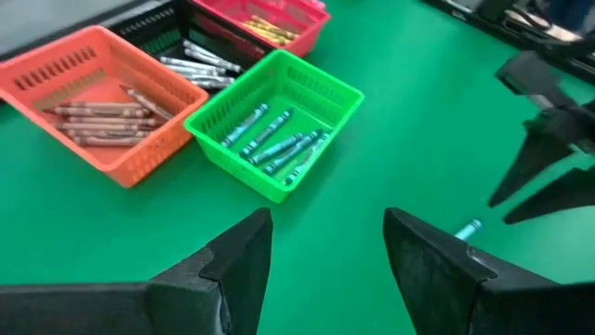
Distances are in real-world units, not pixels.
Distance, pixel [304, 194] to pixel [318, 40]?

Just about 277 millimeters.

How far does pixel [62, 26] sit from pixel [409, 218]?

roughly 466 millimeters

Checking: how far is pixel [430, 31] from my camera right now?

Roughly 553 millimeters.

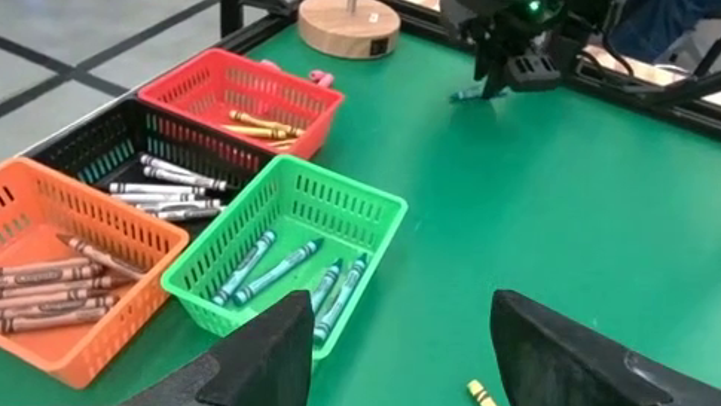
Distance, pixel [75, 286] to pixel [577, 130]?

Just about 562 millimeters.

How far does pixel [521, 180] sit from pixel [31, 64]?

roughly 2047 millimeters

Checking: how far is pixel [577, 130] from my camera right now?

Roughly 603 millimeters.

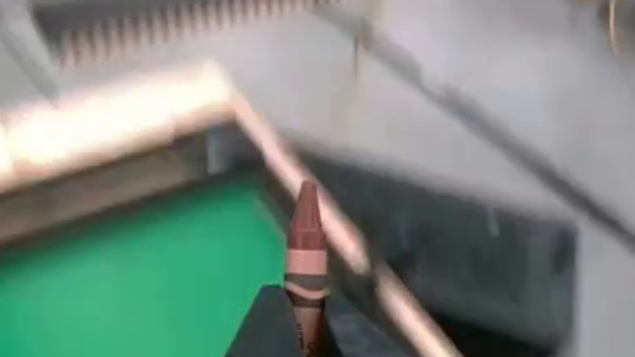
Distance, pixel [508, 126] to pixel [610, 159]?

Just about 322 millimeters.

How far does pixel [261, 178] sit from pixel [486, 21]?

roughly 2295 millimeters

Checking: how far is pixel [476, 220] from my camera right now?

Roughly 793 millimeters.

